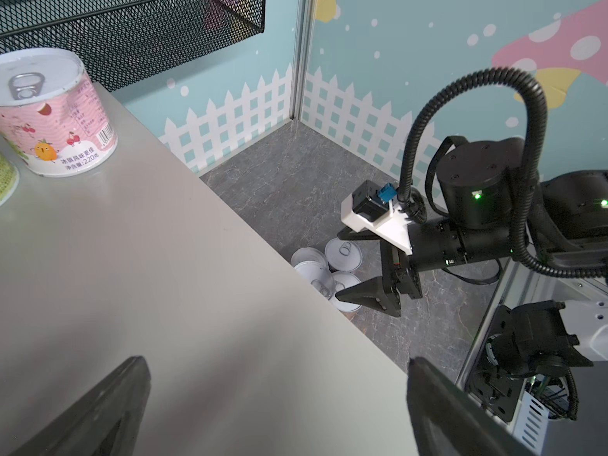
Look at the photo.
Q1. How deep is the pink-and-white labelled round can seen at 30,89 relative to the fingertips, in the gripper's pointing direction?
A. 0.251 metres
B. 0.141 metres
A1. B

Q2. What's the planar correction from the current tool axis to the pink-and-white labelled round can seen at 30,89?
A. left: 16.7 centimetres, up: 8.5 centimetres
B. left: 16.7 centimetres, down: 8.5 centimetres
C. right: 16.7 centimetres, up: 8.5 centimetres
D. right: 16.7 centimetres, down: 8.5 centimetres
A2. A

